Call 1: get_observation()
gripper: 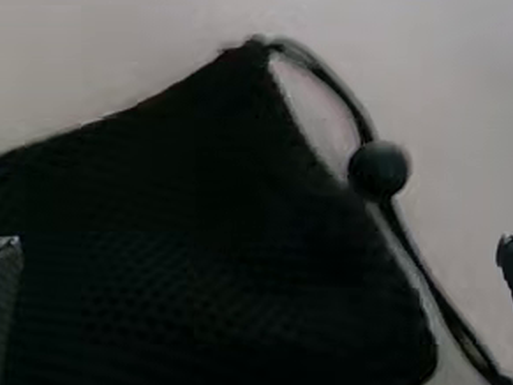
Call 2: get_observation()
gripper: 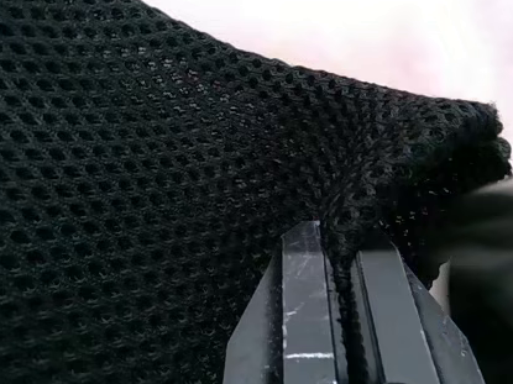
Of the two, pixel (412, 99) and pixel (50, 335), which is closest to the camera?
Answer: Pixel (50, 335)
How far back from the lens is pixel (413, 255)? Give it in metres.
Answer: 0.101m
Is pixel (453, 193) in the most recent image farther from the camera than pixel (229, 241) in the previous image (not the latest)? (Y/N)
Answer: N
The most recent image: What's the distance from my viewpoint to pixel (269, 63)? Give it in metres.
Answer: 0.120m
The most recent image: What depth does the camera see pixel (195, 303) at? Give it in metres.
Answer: 0.097m
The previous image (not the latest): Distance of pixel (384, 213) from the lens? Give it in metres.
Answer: 0.188m
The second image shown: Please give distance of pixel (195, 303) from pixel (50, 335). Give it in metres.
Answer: 0.026m
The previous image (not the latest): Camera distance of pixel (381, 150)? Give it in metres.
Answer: 0.193m
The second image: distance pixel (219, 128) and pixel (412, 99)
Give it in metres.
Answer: 0.043m
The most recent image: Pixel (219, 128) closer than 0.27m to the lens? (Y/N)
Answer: Y
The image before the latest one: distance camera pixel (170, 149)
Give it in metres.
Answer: 0.178m
